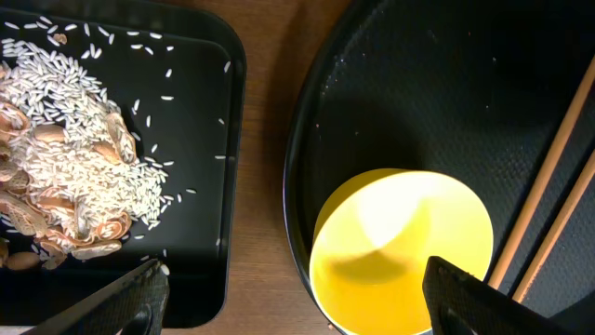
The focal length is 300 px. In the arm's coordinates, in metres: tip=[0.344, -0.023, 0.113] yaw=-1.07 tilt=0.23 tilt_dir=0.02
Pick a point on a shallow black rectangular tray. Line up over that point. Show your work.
Shallow black rectangular tray: pixel (38, 292)
Where the gripper would land: (277, 173)
Error right in the image ≈ -0.160 m
Error up in the image ≈ -0.073 m
Image right, in the arm's axes = (cos(yaw), sin(yaw)) = (cos(-1.07), sin(-1.07)) = (0.480, -0.877)
Image up, in the arm's axes = (-sin(yaw), cos(yaw)) = (0.877, 0.480)
Move = error right × image right + error up × image up = -0.160 × (0.480, -0.877) + (-0.073) × (0.877, 0.480) = (-0.141, 0.105) m
Target = tip + move = (0.344, -0.023) + (-0.141, 0.105) = (0.203, 0.082) m
Distance to move = √((-0.141)² + 0.105²) = 0.176 m
Lined up before moving (within 0.02 m)? 0.176 ≥ 0.02, so no
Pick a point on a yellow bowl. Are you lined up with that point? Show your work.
Yellow bowl: pixel (400, 217)
Where the gripper would land: (277, 173)
Error right in the image ≈ 0.092 m
Error up in the image ≈ -0.034 m
Image right, in the arm's axes = (cos(yaw), sin(yaw)) = (cos(-1.07), sin(-1.07)) = (0.480, -0.877)
Image up, in the arm's axes = (-sin(yaw), cos(yaw)) = (0.877, 0.480)
Move = error right × image right + error up × image up = 0.092 × (0.480, -0.877) + (-0.034) × (0.877, 0.480) = (0.014, -0.097) m
Target = tip + move = (0.344, -0.023) + (0.014, -0.097) = (0.358, -0.120) m
Distance to move = √(0.014² + (-0.097)²) = 0.098 m
Lined up (within 0.02 m)? 0.098 ≥ 0.02, so no
